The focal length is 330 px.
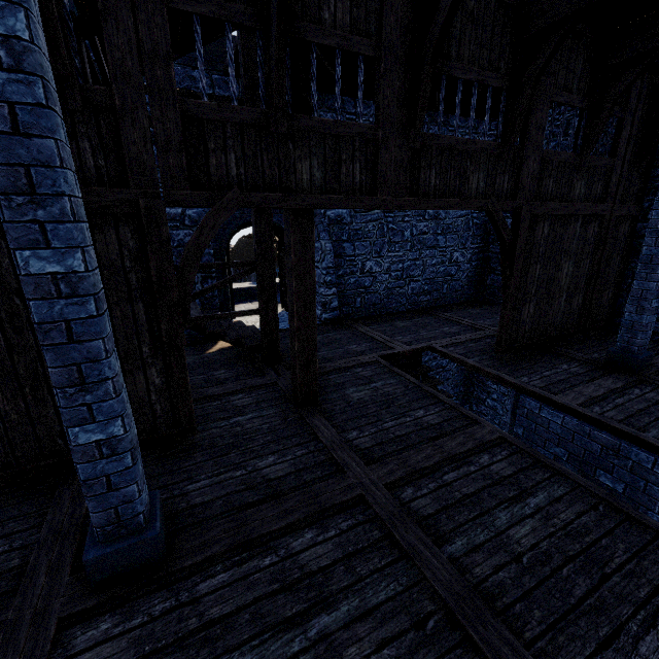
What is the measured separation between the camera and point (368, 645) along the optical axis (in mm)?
2305

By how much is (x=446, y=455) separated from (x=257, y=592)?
258cm

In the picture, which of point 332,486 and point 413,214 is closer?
point 332,486

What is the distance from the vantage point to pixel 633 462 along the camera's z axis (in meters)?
4.49

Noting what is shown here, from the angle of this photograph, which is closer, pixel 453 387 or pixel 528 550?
pixel 528 550

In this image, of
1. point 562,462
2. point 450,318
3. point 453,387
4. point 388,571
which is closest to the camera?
point 388,571

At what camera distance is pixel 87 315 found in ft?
7.18

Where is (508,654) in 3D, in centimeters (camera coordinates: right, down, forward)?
(120, 219, 222)

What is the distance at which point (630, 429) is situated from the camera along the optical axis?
4598 mm

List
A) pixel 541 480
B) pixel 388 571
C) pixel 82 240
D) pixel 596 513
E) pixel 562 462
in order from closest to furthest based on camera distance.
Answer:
pixel 82 240 → pixel 388 571 → pixel 596 513 → pixel 541 480 → pixel 562 462

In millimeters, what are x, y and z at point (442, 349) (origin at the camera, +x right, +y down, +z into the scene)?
(2602, 463, 7605)

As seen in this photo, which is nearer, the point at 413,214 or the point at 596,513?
the point at 596,513

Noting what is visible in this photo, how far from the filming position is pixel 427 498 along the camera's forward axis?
139 inches

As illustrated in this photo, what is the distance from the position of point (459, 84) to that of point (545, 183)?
270 cm

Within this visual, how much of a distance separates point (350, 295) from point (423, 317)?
2.44 metres

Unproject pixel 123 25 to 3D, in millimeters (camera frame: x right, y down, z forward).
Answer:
(-1908, -2812, 3045)

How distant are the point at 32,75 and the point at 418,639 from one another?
14.0ft

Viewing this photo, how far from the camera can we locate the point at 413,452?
13.7 ft

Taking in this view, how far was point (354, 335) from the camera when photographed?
8766 millimetres

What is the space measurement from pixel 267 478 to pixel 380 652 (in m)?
1.97

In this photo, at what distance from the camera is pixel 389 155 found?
4598 mm

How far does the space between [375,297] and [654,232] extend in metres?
6.30

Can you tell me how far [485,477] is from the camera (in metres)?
3.81
